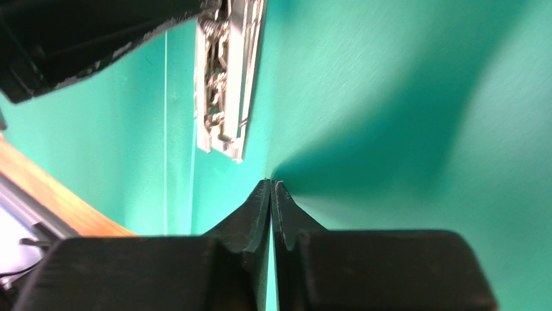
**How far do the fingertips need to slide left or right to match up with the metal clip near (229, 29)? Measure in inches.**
left by 0.8

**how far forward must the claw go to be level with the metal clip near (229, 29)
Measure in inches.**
1.7

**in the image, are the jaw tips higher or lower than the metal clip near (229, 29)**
lower

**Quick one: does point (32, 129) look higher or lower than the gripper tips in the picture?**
higher

